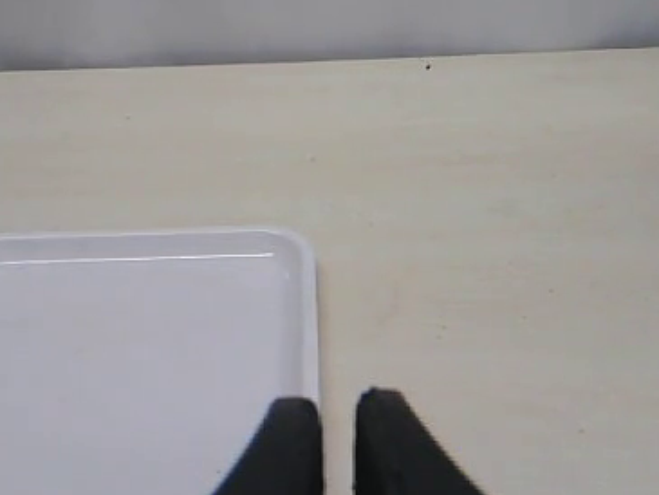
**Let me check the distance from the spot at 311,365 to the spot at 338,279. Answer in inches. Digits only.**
3.0

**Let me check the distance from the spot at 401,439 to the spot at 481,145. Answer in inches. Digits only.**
19.5

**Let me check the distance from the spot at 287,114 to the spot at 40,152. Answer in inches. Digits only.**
6.6

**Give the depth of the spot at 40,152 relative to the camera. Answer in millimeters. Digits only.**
576

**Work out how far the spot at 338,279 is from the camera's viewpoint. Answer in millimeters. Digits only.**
461

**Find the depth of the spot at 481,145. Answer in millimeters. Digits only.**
581

